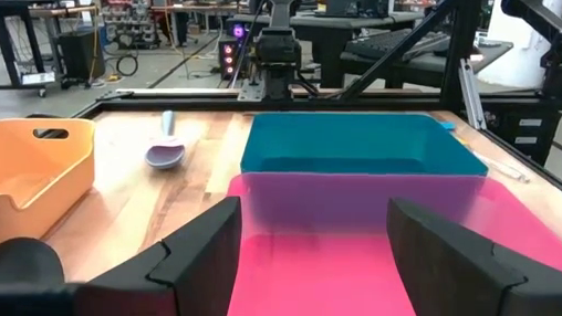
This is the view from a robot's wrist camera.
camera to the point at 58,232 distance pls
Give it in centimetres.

37.9 cm from the camera.

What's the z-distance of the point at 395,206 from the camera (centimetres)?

The depth is 10.1 cm.

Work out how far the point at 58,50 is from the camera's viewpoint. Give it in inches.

118.1 in from the camera.

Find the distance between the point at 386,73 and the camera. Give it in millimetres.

Somewhere near 809 mm.

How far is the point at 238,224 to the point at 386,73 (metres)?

0.784 m

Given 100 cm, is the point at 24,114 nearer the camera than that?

No

